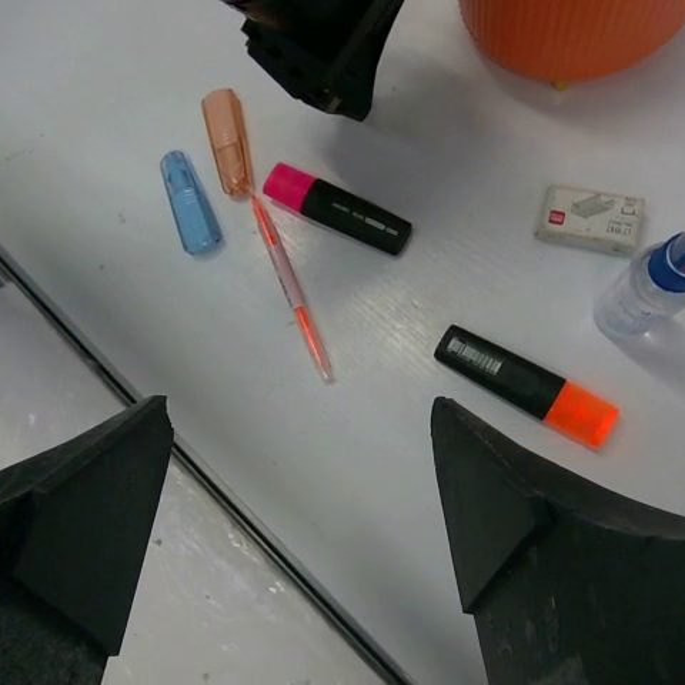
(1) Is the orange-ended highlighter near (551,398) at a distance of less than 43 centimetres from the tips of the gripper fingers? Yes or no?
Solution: yes
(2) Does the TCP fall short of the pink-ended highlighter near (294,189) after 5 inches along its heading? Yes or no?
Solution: yes
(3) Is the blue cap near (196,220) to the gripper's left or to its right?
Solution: left
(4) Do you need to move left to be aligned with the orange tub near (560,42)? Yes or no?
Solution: no
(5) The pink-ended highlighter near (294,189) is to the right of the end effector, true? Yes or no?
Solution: no
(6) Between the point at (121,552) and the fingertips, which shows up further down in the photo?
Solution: the point at (121,552)
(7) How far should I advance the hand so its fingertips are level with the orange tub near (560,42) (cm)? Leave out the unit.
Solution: 24.1
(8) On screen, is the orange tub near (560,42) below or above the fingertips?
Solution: above
